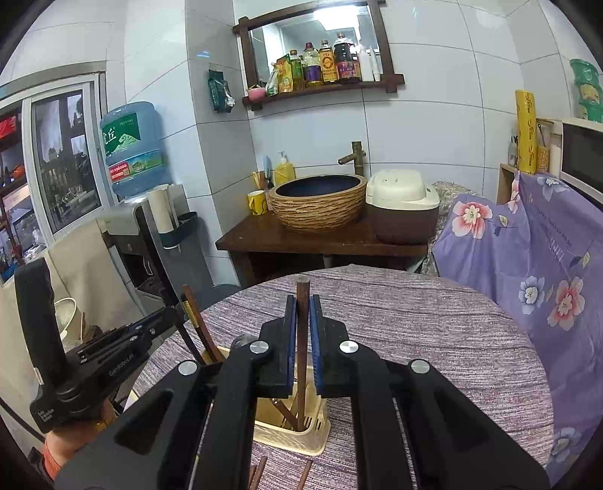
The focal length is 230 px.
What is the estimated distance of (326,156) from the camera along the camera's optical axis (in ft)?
3.481

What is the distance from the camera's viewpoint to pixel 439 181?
93.1 cm

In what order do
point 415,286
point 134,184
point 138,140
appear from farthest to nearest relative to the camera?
point 134,184, point 138,140, point 415,286

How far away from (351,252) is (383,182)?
0.783 ft

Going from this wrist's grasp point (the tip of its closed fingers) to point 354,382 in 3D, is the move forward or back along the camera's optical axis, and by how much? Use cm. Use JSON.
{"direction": "back", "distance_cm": 6.6}

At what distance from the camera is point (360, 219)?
0.867 m

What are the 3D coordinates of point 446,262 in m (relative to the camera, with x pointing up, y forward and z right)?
(-0.057, 0.602, 0.433)

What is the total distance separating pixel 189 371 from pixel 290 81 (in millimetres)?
1089

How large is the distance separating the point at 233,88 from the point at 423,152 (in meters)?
0.953

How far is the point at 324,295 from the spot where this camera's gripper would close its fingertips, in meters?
0.397

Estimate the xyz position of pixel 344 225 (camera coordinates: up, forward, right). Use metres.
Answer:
(0.064, 0.816, 0.151)

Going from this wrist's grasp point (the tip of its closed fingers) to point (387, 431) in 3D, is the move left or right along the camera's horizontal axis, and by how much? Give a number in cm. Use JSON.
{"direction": "right", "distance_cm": 2.0}

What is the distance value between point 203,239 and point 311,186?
555mm

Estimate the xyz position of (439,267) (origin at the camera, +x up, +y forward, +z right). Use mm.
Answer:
(-74, 616, 418)

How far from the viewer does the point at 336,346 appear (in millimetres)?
81

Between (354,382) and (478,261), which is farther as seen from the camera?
(478,261)

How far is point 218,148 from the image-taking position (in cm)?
88.4

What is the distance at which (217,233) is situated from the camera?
0.959 m

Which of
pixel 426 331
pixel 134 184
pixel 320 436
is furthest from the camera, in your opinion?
pixel 134 184

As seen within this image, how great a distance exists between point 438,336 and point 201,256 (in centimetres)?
102.1

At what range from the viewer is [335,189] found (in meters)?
0.981

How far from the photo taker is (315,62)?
0.783m

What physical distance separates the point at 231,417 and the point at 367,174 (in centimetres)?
111.4

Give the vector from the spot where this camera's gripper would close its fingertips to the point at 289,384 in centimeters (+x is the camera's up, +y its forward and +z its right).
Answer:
(-1.0, -6.4, -0.5)

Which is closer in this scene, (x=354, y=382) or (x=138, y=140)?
(x=354, y=382)

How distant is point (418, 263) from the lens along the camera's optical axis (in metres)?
0.678

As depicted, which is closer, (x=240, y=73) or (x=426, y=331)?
(x=426, y=331)
